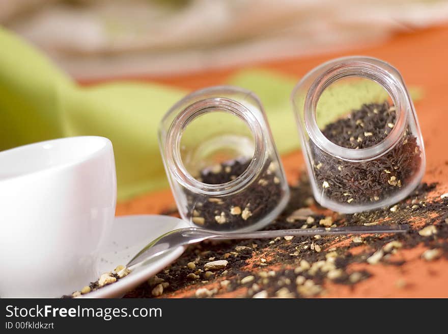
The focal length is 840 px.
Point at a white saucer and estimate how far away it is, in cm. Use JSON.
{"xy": [130, 246], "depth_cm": 42.1}
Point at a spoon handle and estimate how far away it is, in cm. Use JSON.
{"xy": [305, 232], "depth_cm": 40.0}
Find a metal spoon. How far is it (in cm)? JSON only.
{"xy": [206, 235], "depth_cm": 40.4}
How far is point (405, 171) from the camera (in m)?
0.42
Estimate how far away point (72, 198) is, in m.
0.36
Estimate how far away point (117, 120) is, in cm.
54.3
